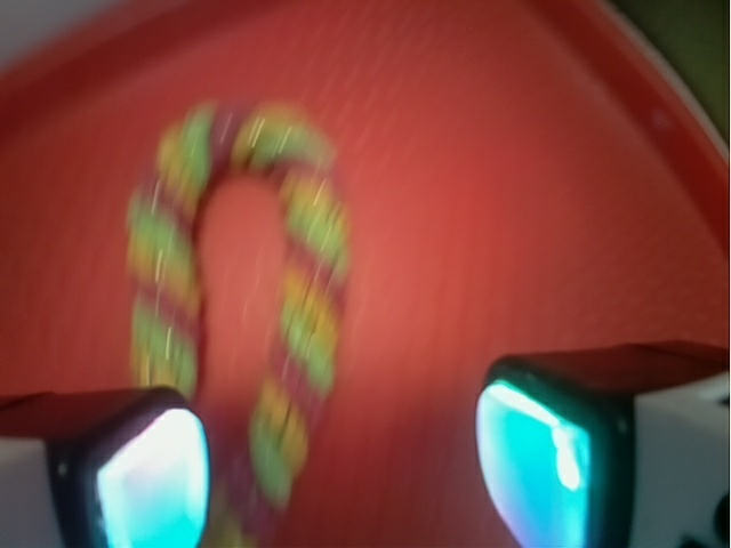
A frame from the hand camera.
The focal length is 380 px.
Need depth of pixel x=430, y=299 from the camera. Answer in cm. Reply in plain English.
The camera is separated from pixel x=430, y=299 by 12.8 cm.
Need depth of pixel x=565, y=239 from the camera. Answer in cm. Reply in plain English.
The camera is separated from pixel x=565, y=239 by 13.7 cm.
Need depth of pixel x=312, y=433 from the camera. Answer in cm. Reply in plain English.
The camera is separated from pixel x=312, y=433 by 11.6 cm.
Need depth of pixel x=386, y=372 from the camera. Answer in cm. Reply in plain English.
The camera is separated from pixel x=386, y=372 by 12.2 cm.
